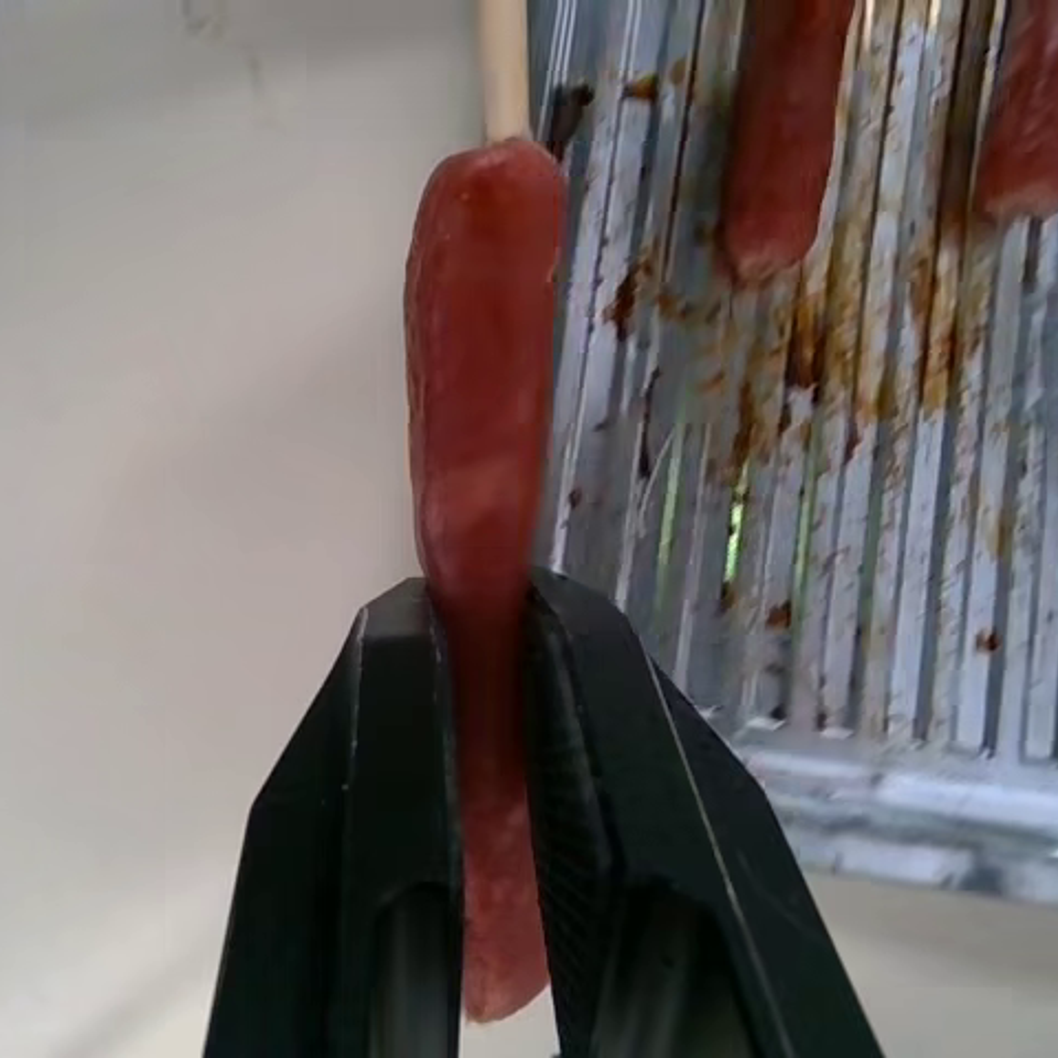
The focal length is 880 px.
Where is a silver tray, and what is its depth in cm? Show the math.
Position in the image: (851, 483)
Opposite edges: (843, 95), (843, 871)
Size in pixels = 871 - 95 = 776 px
Real size ≈ 14.7 cm
Depth = focal length × real size / size in pixels = 880 × 14.7 / 776 = 16.7 cm
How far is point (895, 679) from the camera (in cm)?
16.4
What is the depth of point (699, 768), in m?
0.065
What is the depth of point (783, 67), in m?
0.161
